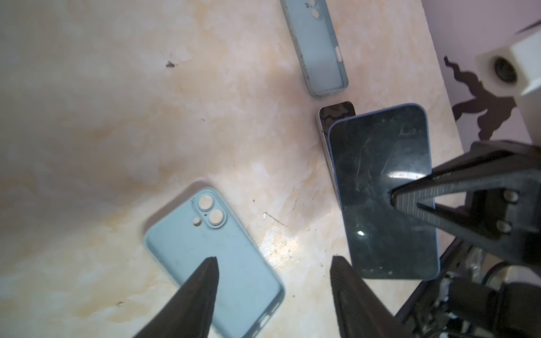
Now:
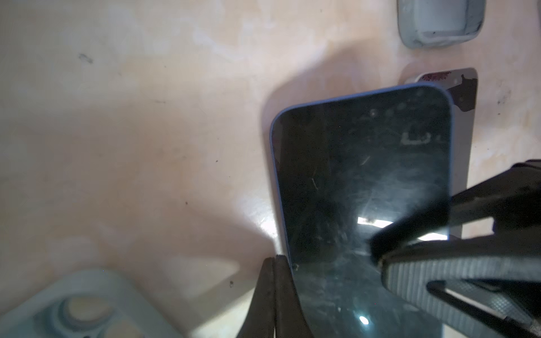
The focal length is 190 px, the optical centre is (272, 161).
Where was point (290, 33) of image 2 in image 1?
[263, 101]
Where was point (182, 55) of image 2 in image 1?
[229, 114]
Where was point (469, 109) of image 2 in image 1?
hidden
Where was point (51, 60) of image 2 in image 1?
[195, 121]
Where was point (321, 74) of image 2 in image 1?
[277, 113]
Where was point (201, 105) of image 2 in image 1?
[236, 129]
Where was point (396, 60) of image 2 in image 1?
[310, 103]
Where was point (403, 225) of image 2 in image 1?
moved
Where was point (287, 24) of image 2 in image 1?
[262, 99]
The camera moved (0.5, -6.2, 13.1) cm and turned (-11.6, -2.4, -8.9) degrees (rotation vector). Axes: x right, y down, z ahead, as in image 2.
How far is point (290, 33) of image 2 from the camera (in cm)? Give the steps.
Same point in image 1: (263, 101)
Lens distortion: small, but non-square pixels can throw off triangulation
Depth by eye ~ 8.5 cm
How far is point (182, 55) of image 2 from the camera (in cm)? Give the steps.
Same point in image 1: (229, 114)
Lens distortion: small, but non-square pixels can throw off triangulation
Depth by eye ~ 7.0 cm
